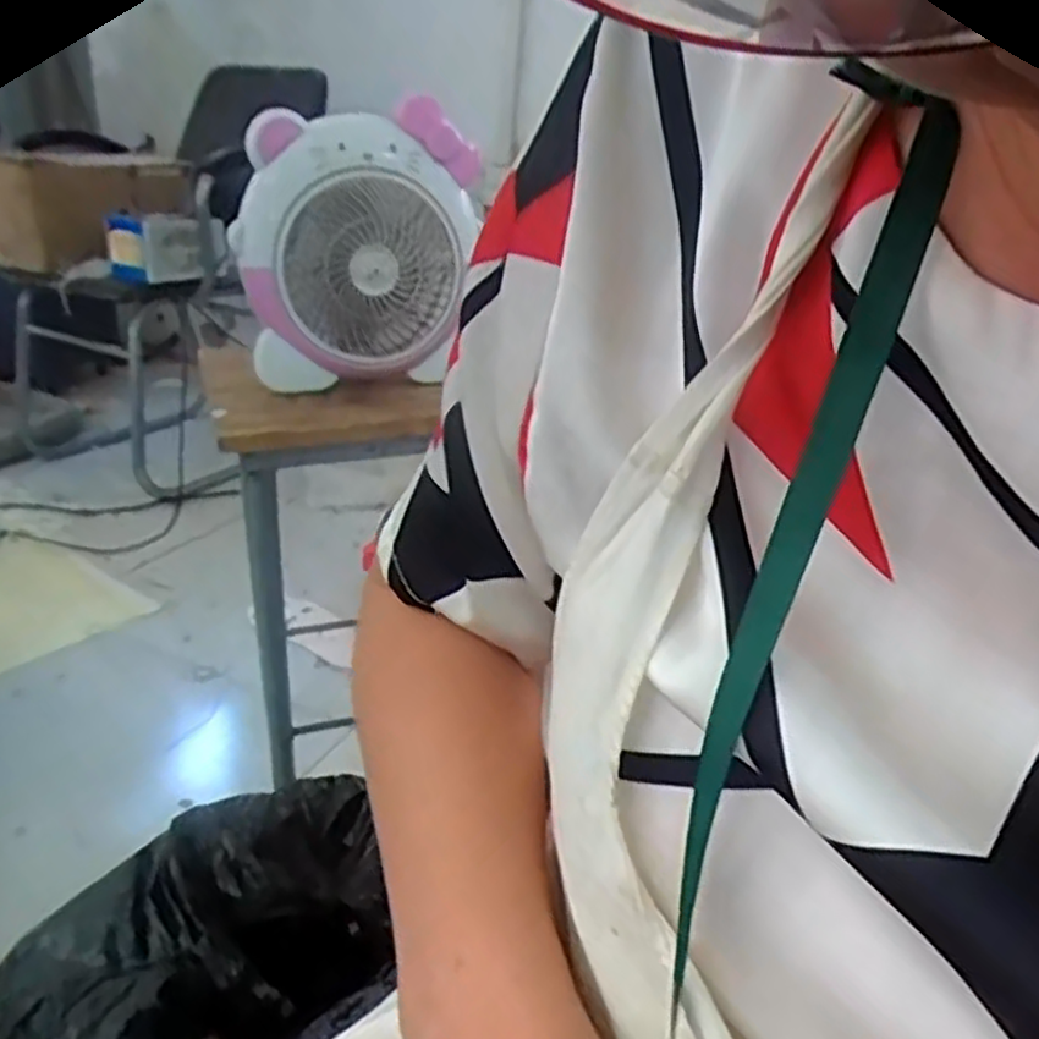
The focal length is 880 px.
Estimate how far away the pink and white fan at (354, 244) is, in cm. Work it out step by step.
Opposite edges: (418, 96), (420, 384)
Real span ≈ 30.5 cm
Span in the image = sqrt((420 - 418)^2 + (384 - 96)^2) = 288 px
Distance = focal length * real span / span in the image = 880 * 30.5 / 288 = 93.2 cm
